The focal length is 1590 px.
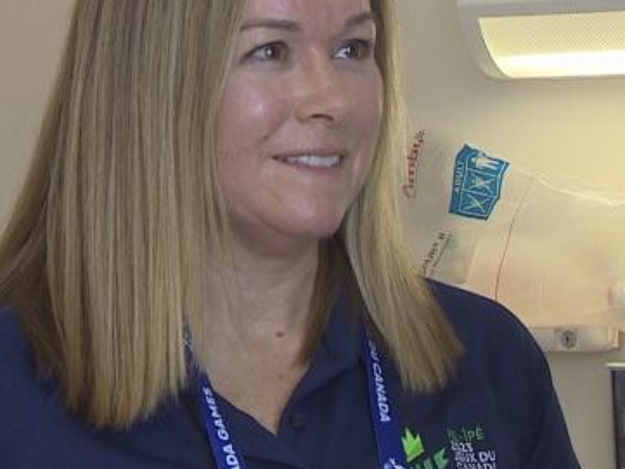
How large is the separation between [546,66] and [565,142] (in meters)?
0.13

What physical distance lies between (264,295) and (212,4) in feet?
0.96

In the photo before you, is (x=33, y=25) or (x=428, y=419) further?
(x=33, y=25)

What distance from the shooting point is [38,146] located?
5.05 feet

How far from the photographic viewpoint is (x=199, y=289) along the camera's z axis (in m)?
1.46

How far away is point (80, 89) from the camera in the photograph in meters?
1.48

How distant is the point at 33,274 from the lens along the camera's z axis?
152 centimetres

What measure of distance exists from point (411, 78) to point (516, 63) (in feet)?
0.70

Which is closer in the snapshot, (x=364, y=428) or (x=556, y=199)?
(x=364, y=428)

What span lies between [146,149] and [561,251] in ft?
3.19

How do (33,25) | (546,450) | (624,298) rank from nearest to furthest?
(546,450), (624,298), (33,25)

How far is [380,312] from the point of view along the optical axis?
1584 millimetres

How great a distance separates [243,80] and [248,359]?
10.9 inches

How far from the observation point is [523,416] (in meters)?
1.68

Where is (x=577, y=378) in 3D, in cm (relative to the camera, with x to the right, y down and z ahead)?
(39, 21, 234)

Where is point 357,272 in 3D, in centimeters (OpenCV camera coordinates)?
(5, 4, 161)

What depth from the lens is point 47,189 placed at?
153 centimetres

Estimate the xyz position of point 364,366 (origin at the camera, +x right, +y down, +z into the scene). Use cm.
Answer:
(5, 13, 155)

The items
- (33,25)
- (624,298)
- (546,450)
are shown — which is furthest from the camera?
(33,25)

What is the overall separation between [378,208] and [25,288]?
0.37 meters

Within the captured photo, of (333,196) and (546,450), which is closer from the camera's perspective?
(333,196)

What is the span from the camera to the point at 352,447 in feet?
4.87

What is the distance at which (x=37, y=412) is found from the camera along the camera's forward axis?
1.40 m
